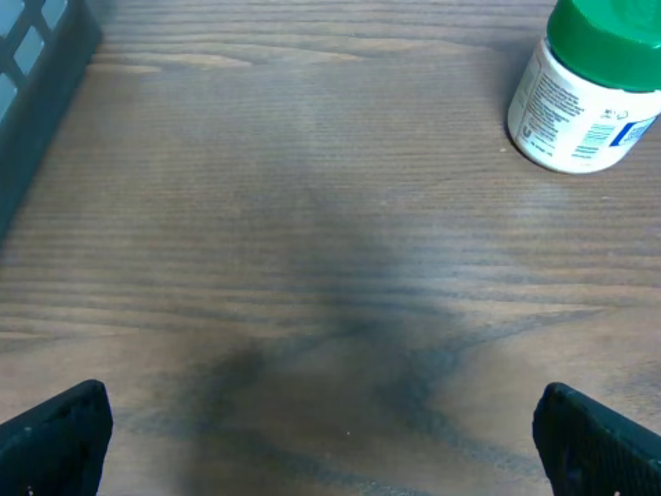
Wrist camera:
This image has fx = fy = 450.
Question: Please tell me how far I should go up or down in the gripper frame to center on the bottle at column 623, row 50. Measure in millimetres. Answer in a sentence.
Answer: That's 66 mm up, gripper frame.

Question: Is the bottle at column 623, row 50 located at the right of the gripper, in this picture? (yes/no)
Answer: yes

